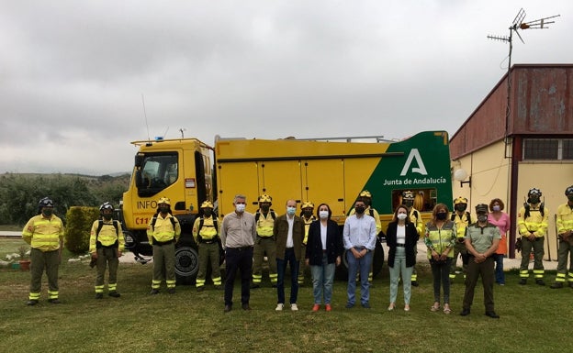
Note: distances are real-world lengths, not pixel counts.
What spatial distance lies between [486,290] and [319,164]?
13.6ft

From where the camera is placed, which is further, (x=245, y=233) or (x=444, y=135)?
(x=444, y=135)

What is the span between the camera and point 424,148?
9.17 meters

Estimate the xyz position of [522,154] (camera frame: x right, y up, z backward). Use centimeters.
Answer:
(707, 66, -1238)

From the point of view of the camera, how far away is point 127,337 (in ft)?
18.2

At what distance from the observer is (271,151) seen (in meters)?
9.15

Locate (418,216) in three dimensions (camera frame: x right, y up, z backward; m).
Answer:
(2.76, -0.85, -8.69)

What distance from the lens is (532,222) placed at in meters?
8.69

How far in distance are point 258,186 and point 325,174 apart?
1503mm

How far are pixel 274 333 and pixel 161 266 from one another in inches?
150

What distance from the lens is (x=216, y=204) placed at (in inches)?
389

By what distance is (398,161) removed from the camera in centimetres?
920

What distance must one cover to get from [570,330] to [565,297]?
2.06 m

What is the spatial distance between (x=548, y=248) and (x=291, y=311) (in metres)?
8.65

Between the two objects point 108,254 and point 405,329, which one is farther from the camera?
point 108,254

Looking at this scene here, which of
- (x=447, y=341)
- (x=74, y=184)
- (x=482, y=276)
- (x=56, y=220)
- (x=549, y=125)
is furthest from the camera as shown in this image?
(x=74, y=184)

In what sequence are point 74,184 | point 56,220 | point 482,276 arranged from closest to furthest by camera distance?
point 482,276, point 56,220, point 74,184

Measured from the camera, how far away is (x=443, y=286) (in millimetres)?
6637

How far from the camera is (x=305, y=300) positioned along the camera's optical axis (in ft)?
24.6

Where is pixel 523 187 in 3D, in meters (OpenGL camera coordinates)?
(7.07, -0.33, -12.34)

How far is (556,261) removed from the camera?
38.4ft

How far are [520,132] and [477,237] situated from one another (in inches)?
284

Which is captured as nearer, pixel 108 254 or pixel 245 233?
pixel 245 233
